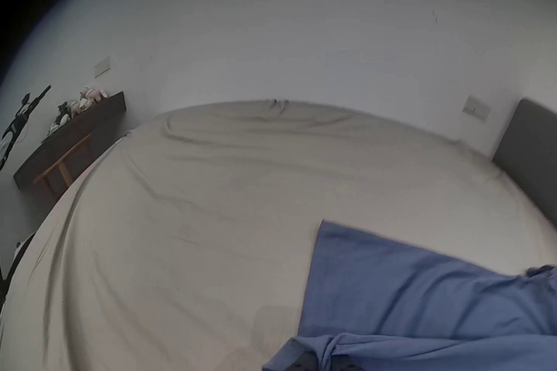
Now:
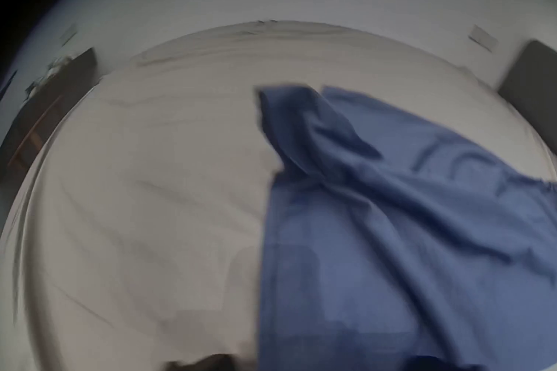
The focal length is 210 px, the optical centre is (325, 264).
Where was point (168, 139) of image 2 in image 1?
[195, 267]
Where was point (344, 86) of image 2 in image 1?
[338, 220]
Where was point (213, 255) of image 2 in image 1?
out of view
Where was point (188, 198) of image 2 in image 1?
[217, 334]
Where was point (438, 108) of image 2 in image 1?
[420, 230]
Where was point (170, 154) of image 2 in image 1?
[199, 285]
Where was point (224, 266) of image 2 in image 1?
out of view
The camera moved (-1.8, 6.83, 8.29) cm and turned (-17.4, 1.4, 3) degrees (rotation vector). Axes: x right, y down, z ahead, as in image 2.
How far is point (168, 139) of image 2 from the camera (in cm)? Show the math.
Match in image 1: (195, 267)
Lens distortion: too large to triangulate
Estimated depth ≈ 15.1 cm
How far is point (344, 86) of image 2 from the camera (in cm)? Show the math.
Match in image 1: (338, 220)
Lens distortion: too large to triangulate
Estimated depth ≈ 21.3 cm
